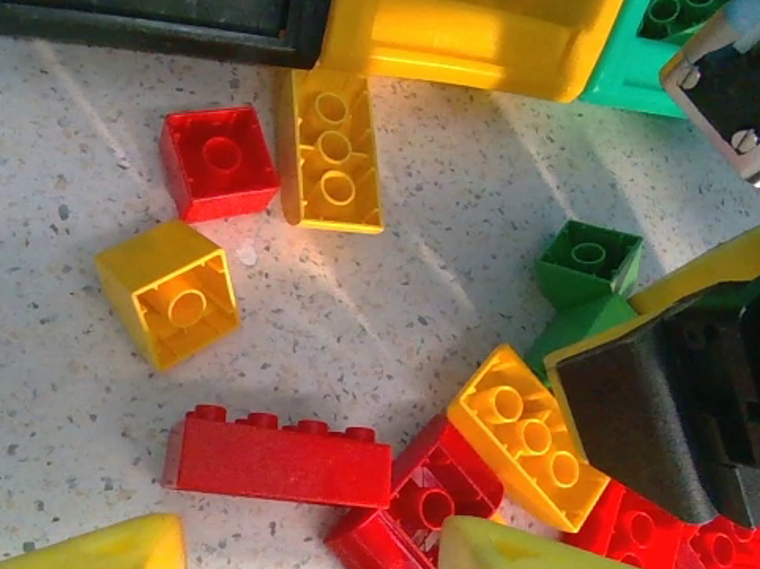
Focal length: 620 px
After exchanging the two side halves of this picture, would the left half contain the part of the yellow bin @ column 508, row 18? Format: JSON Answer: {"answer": "yes"}
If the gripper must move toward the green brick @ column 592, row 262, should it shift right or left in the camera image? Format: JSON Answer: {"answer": "right"}
